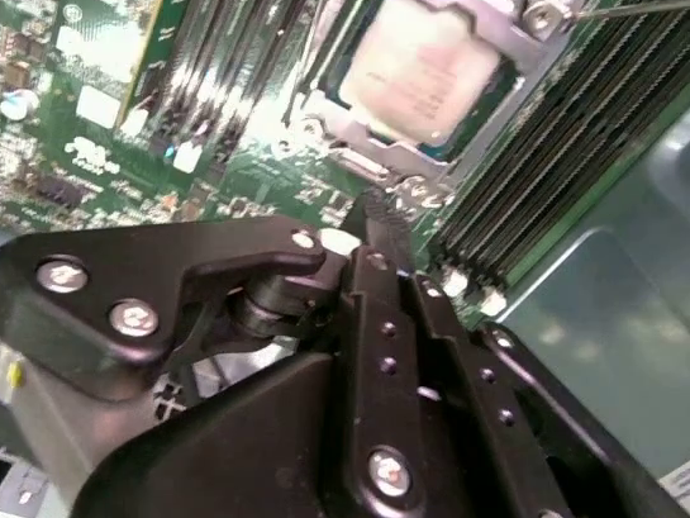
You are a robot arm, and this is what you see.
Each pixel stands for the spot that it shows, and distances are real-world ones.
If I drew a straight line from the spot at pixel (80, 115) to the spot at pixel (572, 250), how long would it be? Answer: 19.9cm
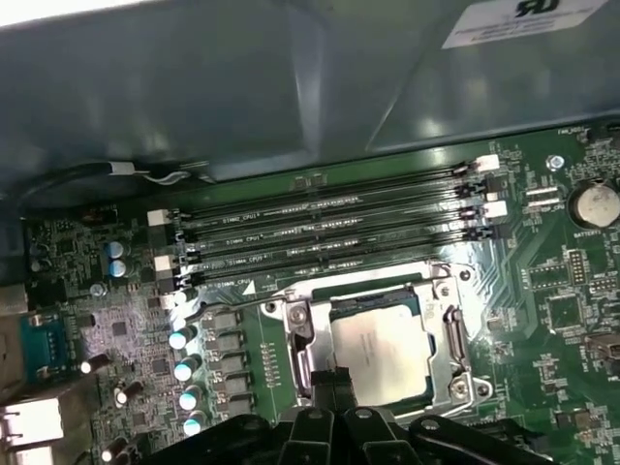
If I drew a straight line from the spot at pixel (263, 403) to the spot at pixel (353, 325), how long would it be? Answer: 5.9cm
